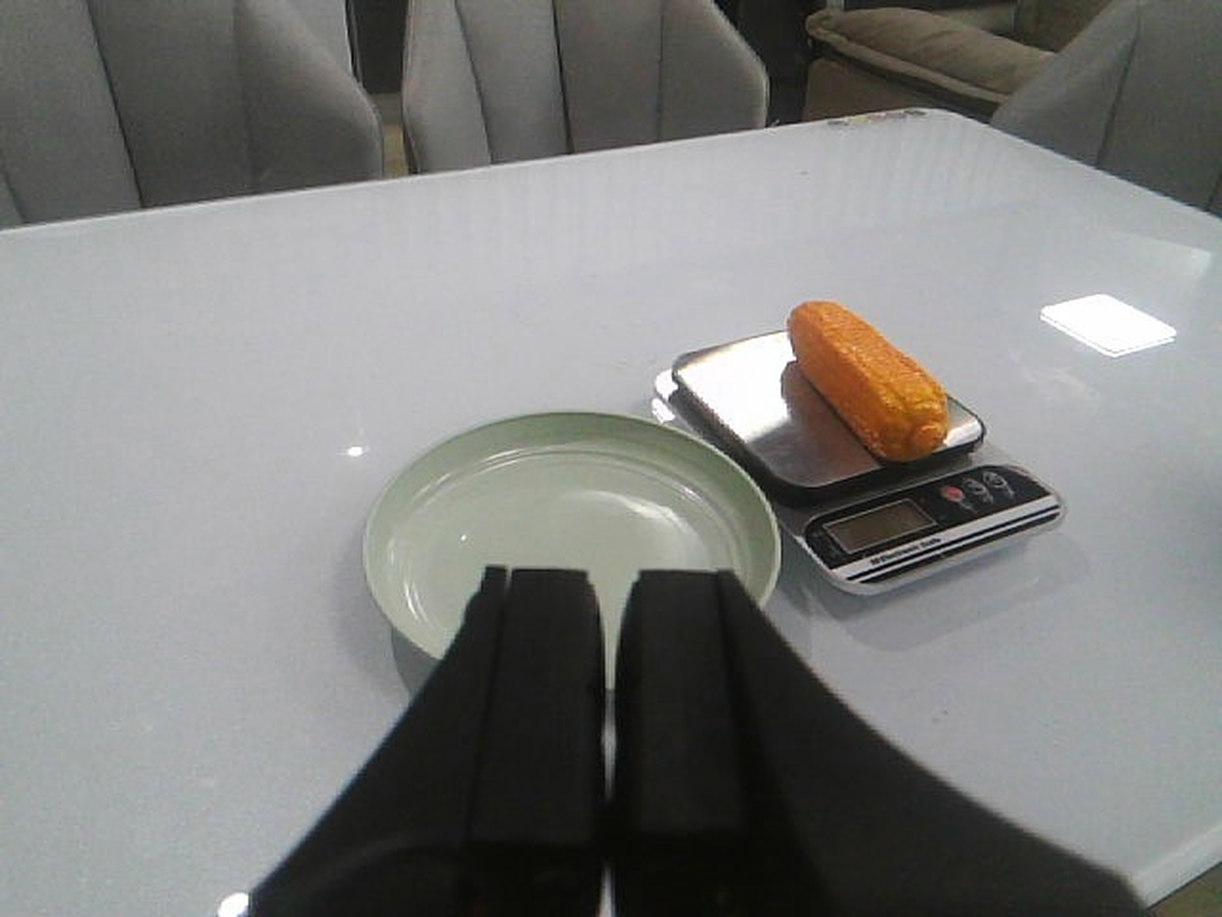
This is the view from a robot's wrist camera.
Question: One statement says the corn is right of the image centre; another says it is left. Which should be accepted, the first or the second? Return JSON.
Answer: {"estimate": "the first"}

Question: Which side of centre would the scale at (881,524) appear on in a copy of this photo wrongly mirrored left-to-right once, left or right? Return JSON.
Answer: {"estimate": "left"}

